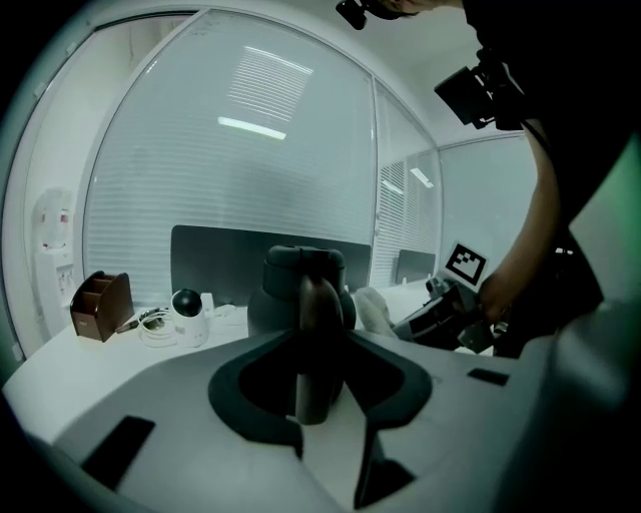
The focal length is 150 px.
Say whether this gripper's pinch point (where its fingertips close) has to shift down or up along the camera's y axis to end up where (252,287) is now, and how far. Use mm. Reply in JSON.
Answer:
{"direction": "down", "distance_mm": 49}

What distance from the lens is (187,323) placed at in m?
0.230

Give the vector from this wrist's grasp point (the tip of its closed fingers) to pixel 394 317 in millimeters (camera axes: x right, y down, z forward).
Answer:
(260, 168, 386)

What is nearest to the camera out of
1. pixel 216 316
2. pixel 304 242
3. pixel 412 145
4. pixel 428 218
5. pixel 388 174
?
pixel 216 316

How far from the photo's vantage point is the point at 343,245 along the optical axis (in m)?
0.655

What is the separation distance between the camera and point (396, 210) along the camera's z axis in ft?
2.959

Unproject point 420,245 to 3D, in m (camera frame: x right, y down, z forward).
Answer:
(0.842, -0.088, 1.140)

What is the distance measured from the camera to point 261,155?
0.481m

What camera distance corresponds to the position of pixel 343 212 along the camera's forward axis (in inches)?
27.24

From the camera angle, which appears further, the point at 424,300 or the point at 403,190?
the point at 403,190

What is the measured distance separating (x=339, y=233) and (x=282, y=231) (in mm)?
265

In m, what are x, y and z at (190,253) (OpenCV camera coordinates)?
(-0.379, -0.007, 0.362)

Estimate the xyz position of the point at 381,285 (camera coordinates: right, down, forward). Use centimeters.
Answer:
(36.9, 17.6, 87.5)

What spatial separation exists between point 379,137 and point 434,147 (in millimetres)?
1220

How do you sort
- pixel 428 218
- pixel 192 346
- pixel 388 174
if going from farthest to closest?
pixel 428 218, pixel 388 174, pixel 192 346

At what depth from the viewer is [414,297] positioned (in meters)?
0.731

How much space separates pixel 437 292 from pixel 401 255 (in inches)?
31.99

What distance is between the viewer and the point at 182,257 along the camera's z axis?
349 millimetres

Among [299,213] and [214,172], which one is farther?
[299,213]

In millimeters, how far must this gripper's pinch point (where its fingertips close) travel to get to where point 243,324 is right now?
363

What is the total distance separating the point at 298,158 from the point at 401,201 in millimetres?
744

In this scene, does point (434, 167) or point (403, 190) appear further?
point (434, 167)

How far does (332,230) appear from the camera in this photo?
0.670 meters

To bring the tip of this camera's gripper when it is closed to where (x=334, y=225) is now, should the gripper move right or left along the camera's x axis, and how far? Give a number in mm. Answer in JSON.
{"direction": "right", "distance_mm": 53}

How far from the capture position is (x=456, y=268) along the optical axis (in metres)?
0.167

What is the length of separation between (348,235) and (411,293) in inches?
20.61

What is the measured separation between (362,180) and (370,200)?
11.7cm
